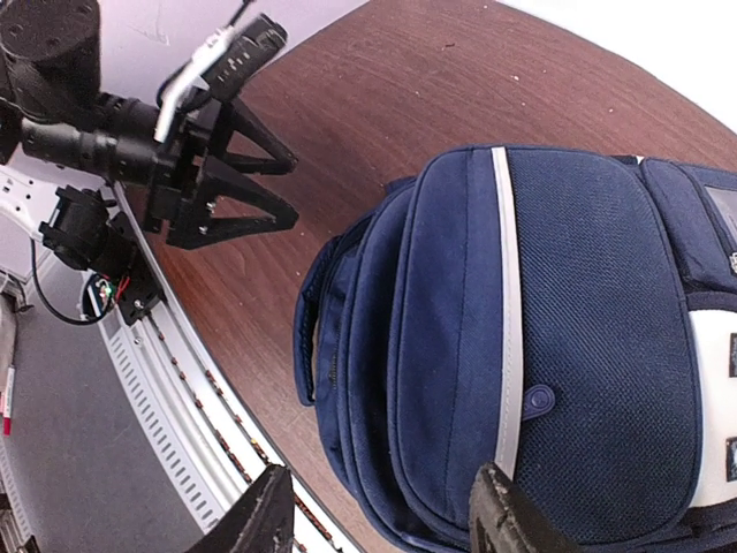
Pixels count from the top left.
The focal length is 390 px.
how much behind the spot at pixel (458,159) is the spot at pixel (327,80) The spot at pixel (327,80) sits 30 centimetres further back.
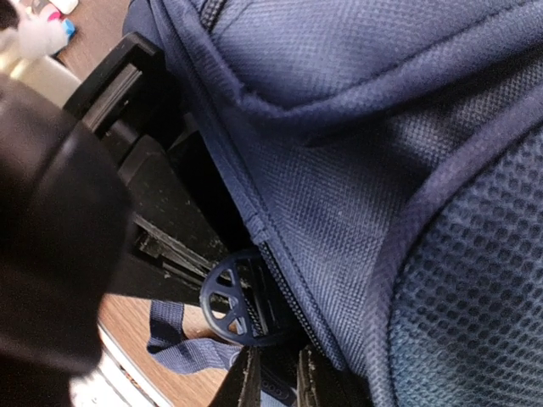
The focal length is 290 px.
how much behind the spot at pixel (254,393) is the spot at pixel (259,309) The spot at pixel (259,309) sits 2 centimetres further back.
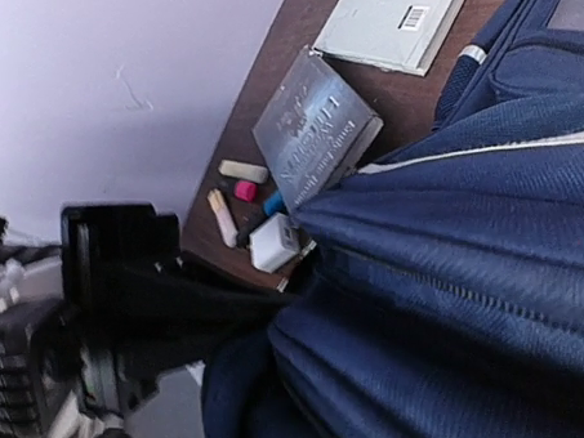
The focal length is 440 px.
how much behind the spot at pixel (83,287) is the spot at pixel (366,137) The spot at pixel (366,137) sits 26 centimetres further back.
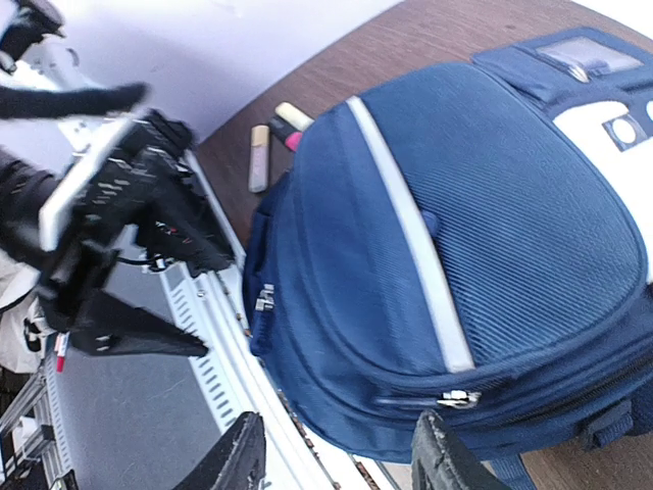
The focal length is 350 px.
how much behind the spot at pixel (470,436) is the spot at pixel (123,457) The spot at pixel (123,457) sits 21 centimetres further back.
